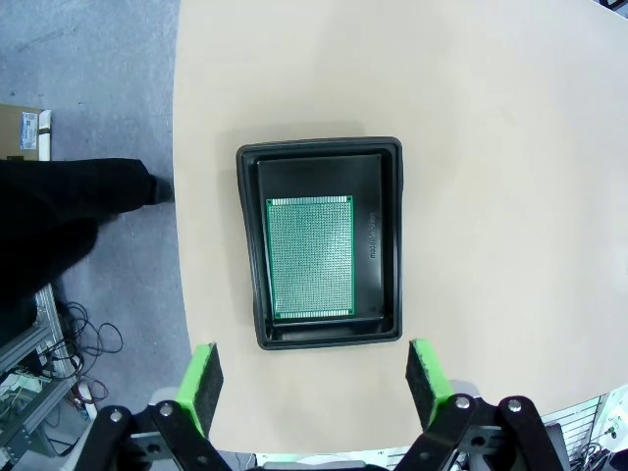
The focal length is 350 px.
### Teleop here, how wide is the pale green perforated board so I can set the jaws?
(A) 131 mm
(B) 45 mm
(C) 26 mm
(D) 77 mm
D

### Please tell me how long the pale green perforated board is.
(A) 118 mm
(B) 58 mm
A

### Can you tell how far the pale green perforated board is from the camera?
(A) 893 mm
(B) 325 mm
(C) 539 mm
B

